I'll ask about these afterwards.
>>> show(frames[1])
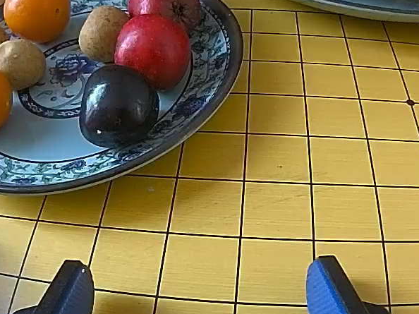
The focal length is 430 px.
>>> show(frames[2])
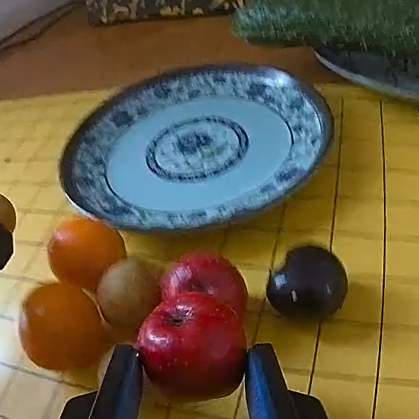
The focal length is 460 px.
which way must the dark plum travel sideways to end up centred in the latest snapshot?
left
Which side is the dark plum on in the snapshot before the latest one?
left
